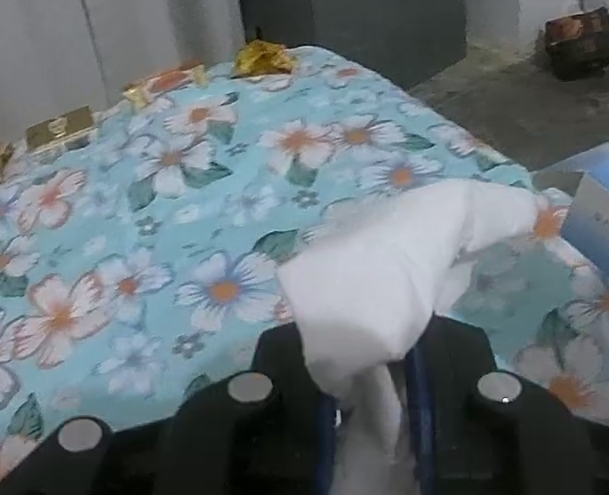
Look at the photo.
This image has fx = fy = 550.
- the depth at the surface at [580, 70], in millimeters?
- Around 1322 mm.
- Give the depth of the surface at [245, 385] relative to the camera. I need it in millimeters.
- Around 86 mm.
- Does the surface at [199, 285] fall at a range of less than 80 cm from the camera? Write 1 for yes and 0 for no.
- 1
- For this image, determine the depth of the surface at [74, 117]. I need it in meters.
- Around 0.500 m.
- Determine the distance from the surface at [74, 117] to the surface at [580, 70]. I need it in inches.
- Around 52.7 in.
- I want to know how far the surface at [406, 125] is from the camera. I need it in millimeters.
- Around 424 mm.
